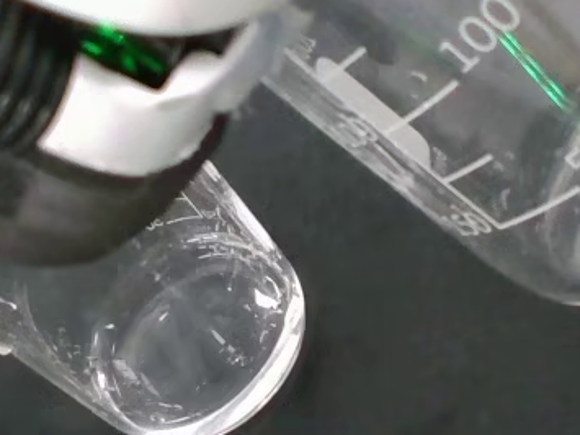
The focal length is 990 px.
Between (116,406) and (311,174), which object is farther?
(311,174)

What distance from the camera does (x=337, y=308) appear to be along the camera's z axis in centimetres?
25.8

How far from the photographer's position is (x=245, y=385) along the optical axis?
24.4 cm

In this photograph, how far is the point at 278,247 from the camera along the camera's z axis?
27.9 centimetres

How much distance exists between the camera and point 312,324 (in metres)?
0.258

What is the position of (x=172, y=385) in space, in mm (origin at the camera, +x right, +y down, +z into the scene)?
(-28, 40, 237)

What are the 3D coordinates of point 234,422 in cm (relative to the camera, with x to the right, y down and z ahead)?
(-1.4, 5.1, 24.7)

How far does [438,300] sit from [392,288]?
1.3 centimetres

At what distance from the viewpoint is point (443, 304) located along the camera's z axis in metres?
0.246

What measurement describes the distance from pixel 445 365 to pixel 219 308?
0.182 feet

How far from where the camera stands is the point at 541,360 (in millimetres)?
226

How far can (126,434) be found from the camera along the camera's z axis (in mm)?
247

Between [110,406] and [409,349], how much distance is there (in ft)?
0.240

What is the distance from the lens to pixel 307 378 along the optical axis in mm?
249

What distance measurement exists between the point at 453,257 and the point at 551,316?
0.031m

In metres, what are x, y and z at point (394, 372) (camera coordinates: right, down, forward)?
(0.025, 0.038, 0.240)

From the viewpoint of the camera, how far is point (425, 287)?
0.251 meters

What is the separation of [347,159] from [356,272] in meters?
0.040

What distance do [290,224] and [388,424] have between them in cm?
7.2
